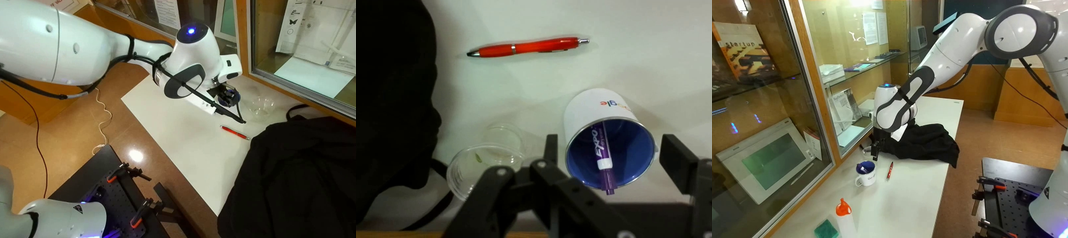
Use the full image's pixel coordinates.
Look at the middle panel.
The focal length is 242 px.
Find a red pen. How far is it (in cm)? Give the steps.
Pixel: (529, 47)
Opposite edges: (467, 54), (588, 41)
Span in pixels = √((588 - 467)² + (54 - 41)²) = 122 px
Real span ≈ 13.7 cm
Depth = focal length × real span / span in pixels = 242 × 13.7 / 122 = 27.2 cm
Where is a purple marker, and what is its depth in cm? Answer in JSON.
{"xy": [604, 146], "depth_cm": 28.9}
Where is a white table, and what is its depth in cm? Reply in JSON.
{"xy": [664, 39], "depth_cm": 28.6}
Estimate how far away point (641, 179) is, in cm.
39.8
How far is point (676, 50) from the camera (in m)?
0.293
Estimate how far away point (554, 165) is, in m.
0.121
